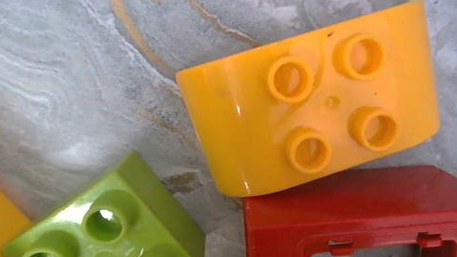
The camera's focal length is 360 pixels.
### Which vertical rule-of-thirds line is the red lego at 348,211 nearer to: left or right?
right

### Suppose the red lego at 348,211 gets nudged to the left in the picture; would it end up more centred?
yes

